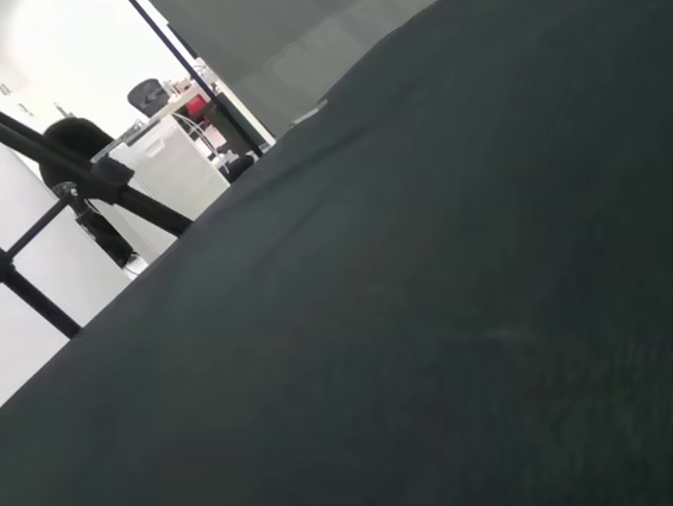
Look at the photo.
- point 314,31 z distance from camera (m): 2.195
- point 423,167 vs point 451,211 nearer camera: point 451,211
- point 616,304 depth (from camera) (m): 0.198
- point 668,66 distance from lens (m): 0.297
- point 158,390 range from camera (m): 0.386
- point 536,113 range from camera (m): 0.351
